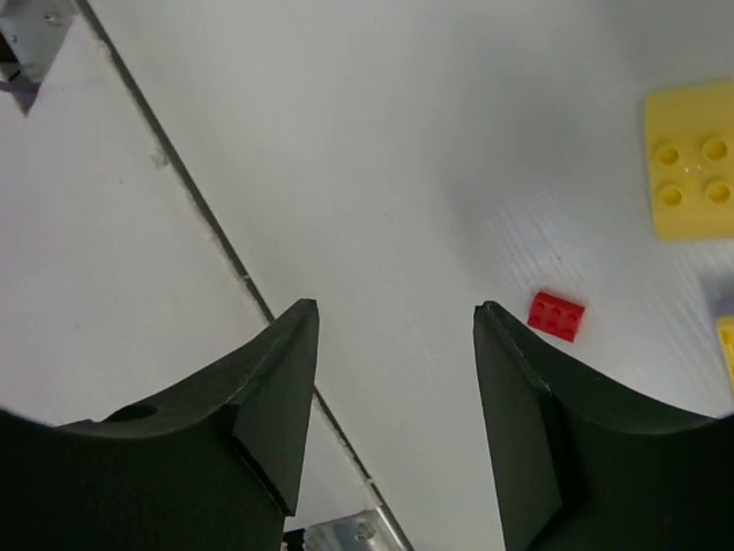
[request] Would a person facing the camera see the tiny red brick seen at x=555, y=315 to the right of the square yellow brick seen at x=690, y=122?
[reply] Yes
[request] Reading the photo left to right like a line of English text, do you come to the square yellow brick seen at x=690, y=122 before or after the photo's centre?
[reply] After
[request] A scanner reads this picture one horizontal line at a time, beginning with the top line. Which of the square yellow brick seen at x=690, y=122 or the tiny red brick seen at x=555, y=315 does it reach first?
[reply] The square yellow brick
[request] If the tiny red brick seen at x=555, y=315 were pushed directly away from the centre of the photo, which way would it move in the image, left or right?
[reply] Right
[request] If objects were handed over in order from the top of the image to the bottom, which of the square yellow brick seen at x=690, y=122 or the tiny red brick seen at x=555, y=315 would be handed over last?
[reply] The tiny red brick
